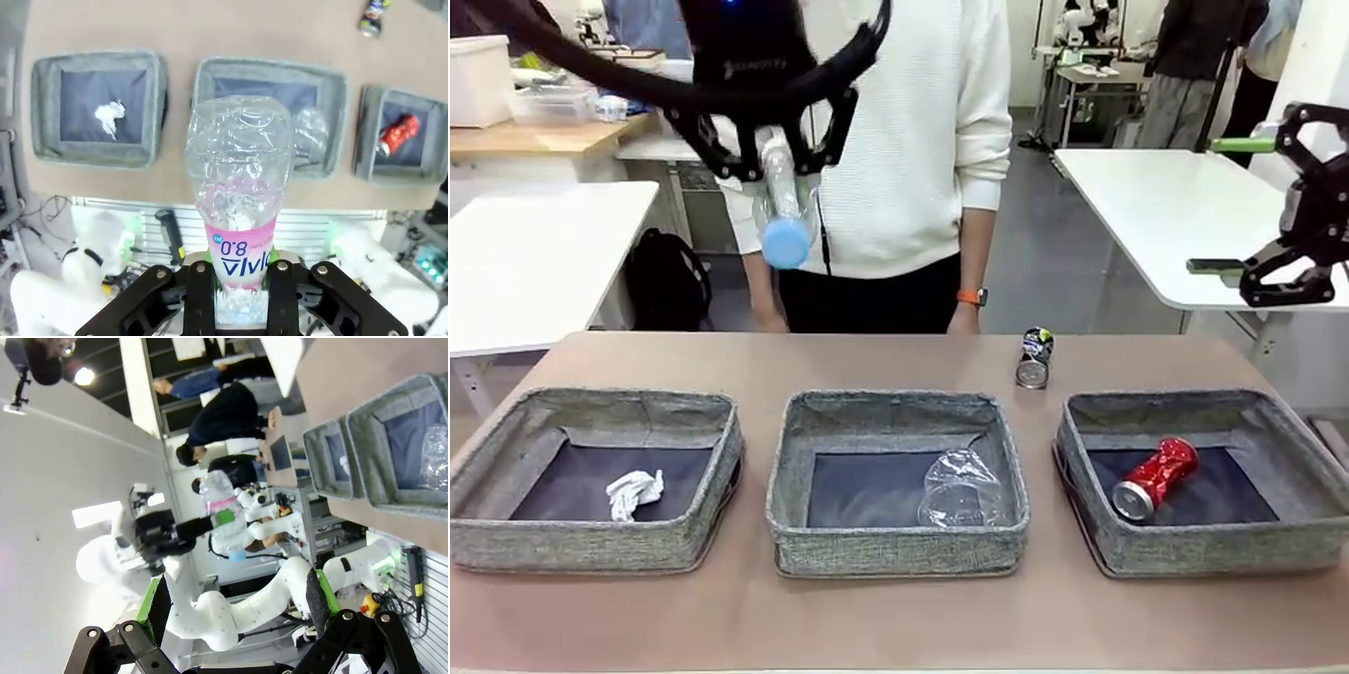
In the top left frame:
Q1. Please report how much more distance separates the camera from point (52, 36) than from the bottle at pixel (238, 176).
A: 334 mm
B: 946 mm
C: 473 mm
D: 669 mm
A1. A: 334 mm

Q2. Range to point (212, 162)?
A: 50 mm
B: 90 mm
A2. B: 90 mm

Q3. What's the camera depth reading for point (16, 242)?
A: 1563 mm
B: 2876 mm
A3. A: 1563 mm

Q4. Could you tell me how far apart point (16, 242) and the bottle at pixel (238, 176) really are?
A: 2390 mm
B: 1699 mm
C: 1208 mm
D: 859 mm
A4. A: 2390 mm

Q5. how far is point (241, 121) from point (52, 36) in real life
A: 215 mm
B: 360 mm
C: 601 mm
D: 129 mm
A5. C: 601 mm

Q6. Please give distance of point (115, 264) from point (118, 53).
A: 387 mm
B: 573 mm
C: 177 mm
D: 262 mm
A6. B: 573 mm

